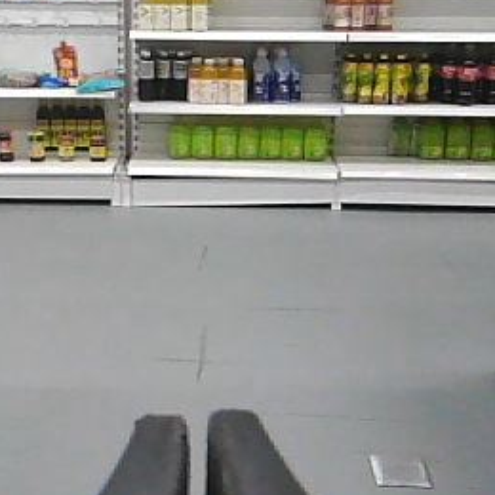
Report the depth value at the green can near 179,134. That's 406.5cm.
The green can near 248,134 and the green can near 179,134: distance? roughly 29.5cm
